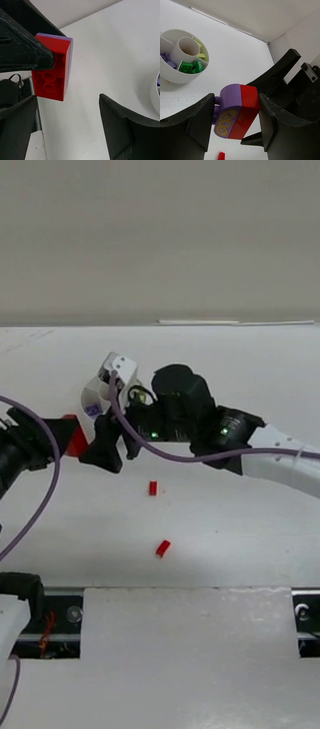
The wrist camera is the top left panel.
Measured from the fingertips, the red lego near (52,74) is 0.041 meters away.
